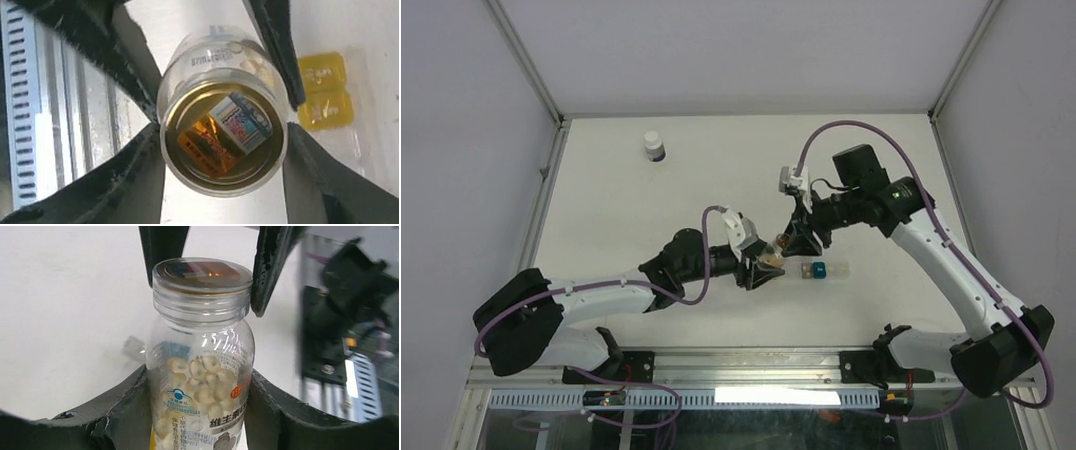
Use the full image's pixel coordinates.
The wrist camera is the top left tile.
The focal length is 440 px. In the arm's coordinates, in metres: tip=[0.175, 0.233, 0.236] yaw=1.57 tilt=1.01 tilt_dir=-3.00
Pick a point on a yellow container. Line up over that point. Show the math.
Yellow container: pixel (324, 97)
Going straight down, the gripper lands at: (225, 131)
Error right in the image ~ 0.031 m
Error up in the image ~ 0.025 m
Image right, in the arm's axes = (cos(yaw), sin(yaw)) = (cos(1.57), sin(1.57)) = (0.001, 1.000)
Image up, in the arm's axes = (-sin(yaw), cos(yaw)) = (-1.000, 0.001)
Move = error right * image right + error up * image up = 0.031 * (0.001, 1.000) + 0.025 * (-1.000, 0.001) = (-0.025, 0.031) m
Goal = tip + move = (0.175, 0.233) + (-0.025, 0.031) = (0.150, 0.264) m
Length of the move = sqrt((-0.025)**2 + 0.031**2) = 0.040 m
Lined up before the move (within 0.02 m)? 0.040 >= 0.02, so no
